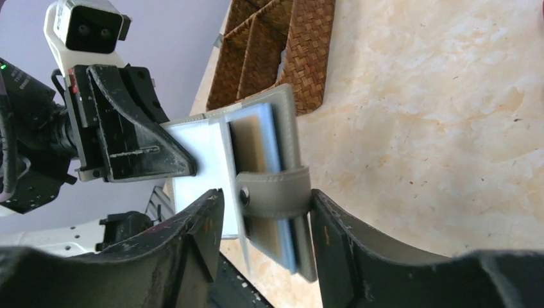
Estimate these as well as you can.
Distance from the fingertips to the snap strap at (272,192): 2.3cm.
